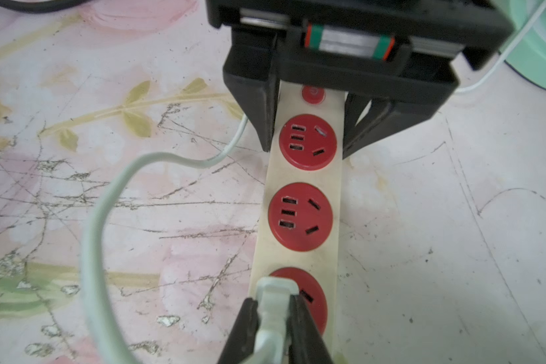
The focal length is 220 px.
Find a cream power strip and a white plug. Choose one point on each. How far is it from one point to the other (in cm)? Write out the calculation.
Cream power strip: at (302, 179), depth: about 13.8 cm
White plug: at (276, 297), depth: about 8.9 cm
Difference in the image plane: about 4.8 cm
Depth difference = 13.8 - 8.9 = 4.9 cm
Straight-line distance = sqrt(difference in the image plane^2 + depth difference^2) = sqrt(4.8^2 + 4.9^2) = 6.9 cm
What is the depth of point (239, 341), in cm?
6.8
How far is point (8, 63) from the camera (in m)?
0.192
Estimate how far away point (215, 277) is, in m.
0.148
